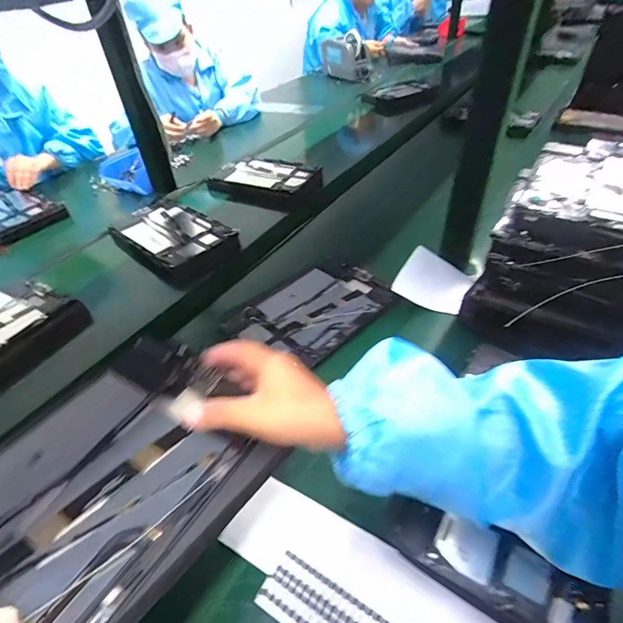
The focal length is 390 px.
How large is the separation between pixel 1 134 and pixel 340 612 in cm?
120.3

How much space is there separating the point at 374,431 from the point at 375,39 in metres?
2.187

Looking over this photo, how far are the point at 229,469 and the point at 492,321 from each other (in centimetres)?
37.4

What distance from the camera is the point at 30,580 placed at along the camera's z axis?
0.213m

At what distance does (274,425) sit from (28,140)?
1.159 m

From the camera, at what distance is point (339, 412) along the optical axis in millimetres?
257

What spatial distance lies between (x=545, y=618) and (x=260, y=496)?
0.250m

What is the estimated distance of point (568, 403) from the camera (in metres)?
0.251

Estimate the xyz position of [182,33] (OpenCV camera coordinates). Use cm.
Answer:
(-40.2, -86.2, 121.5)

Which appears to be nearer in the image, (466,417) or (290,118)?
(466,417)

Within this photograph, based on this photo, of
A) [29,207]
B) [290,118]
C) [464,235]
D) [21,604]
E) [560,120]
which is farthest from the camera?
[290,118]

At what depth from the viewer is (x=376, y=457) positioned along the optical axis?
0.248 metres

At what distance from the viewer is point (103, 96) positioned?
1277 millimetres

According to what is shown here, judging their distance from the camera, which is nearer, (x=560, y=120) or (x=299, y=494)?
(x=299, y=494)

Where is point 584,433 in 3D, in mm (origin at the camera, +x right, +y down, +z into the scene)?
(164, 73, 234)

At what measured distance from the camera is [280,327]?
1.820 feet

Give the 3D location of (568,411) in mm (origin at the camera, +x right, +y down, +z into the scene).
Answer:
(164, 63, 249)

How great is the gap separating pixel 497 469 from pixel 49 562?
0.903 ft

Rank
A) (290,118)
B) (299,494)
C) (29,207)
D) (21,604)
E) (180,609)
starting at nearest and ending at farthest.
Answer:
(21,604), (180,609), (299,494), (29,207), (290,118)

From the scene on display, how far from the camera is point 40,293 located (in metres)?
0.642

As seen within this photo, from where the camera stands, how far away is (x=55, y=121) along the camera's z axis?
3.425ft

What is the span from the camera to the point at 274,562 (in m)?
0.354
